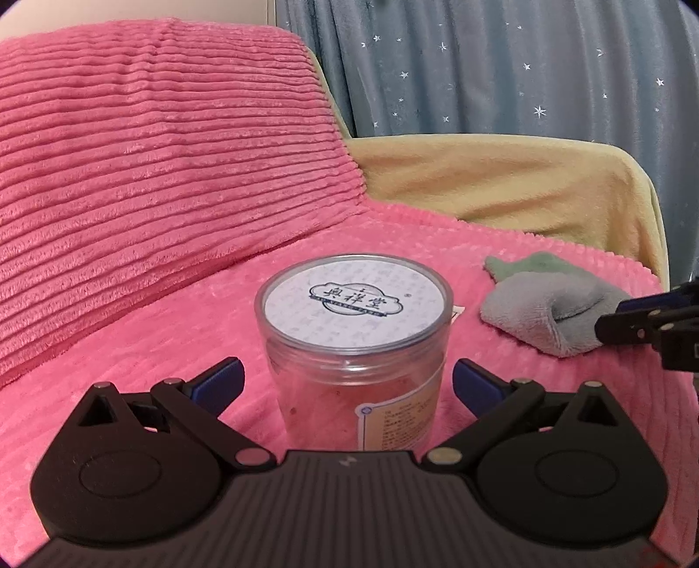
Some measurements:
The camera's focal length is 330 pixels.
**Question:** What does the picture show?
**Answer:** A gripper's black jaws are on either side of a clear jar on a pink ribbed fabric surface, with crumpled cloths, a yellow cover and a starry curtain behind.

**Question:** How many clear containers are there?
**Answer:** Just one.

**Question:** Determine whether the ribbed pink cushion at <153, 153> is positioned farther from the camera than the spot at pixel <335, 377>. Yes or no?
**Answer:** Yes.

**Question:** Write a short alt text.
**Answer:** A clear round container with a white-topped lid stands on a pink ribbed cover in front of a gripper.

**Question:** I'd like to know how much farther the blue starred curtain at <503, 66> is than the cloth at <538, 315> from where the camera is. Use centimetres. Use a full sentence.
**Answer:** The blue starred curtain at <503, 66> sits deeper in the scene than the cloth at <538, 315>, by 34.8 cm.

